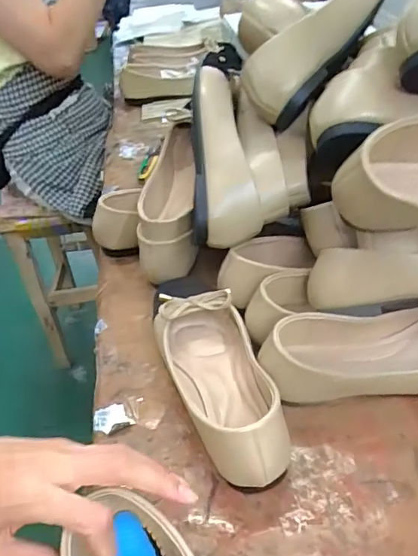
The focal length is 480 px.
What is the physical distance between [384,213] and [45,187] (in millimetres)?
842

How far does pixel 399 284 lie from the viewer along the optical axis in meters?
0.40

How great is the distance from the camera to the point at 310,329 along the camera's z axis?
0.41 metres

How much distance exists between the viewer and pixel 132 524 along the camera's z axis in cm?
32.5

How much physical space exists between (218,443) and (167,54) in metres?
0.96

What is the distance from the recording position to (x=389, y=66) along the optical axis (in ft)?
1.36

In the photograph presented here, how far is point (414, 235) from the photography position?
1.267 ft

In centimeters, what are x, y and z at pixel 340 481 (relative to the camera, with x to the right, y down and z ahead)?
(9.8, 15.2, 34.8)

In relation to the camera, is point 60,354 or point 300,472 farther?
point 60,354

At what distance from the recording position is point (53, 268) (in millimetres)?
1461

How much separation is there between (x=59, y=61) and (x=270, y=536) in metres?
0.89

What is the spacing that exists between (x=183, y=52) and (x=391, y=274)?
867mm

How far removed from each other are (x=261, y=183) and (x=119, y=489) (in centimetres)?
33.5

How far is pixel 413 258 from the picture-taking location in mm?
388

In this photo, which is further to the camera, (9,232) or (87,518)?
(9,232)

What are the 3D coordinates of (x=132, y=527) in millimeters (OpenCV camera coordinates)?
(-54, 175, 323)

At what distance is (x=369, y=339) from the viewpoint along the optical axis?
42.8 cm

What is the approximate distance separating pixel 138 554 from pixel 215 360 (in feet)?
0.60

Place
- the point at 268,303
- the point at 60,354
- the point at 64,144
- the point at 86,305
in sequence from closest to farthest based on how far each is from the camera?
the point at 268,303 < the point at 64,144 < the point at 60,354 < the point at 86,305

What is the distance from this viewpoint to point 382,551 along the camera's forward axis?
1.009 ft

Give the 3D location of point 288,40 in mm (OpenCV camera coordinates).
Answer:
(75, -224, 479)

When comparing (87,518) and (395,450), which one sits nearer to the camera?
(87,518)

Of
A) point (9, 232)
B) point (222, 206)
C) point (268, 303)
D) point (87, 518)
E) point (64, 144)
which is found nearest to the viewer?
point (87, 518)
